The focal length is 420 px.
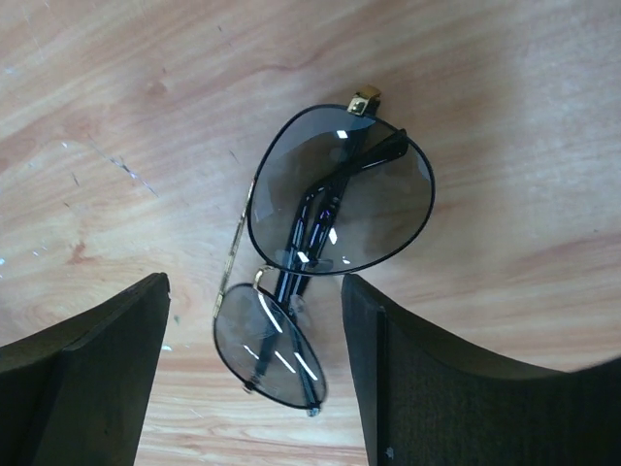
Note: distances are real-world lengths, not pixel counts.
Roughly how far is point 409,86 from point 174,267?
0.133m

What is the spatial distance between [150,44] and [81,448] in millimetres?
138

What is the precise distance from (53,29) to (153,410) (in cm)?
22.1

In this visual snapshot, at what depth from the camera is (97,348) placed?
0.084 meters

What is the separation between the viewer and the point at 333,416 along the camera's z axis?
0.209 m

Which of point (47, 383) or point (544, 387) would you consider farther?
point (47, 383)

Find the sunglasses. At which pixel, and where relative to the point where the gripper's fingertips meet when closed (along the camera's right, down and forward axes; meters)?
(339, 189), offset (0.030, -0.034, -0.002)

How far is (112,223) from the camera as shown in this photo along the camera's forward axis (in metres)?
0.200

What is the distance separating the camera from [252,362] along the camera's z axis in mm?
200

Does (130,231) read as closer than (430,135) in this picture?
No

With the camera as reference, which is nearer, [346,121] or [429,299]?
[346,121]

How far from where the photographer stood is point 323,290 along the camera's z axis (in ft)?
0.582

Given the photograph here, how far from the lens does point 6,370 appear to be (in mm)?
60

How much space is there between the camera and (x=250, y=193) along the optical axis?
0.519 ft

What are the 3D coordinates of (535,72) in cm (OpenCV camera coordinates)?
(6.3, -4.5, 12.3)

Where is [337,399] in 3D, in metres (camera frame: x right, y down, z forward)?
(0.012, 0.080, 0.203)

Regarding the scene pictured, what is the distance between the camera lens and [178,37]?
0.149 meters

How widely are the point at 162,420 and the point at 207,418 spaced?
0.128 feet
